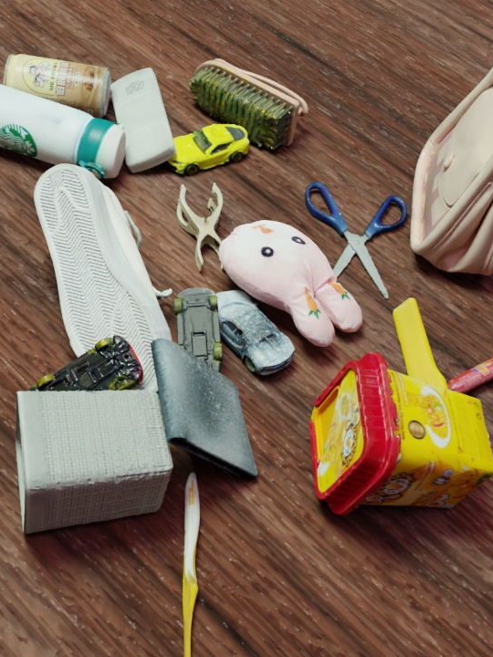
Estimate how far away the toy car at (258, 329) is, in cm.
80.7
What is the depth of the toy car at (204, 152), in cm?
96.2
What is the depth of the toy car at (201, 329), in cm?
78.3
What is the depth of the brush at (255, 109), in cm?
100.2
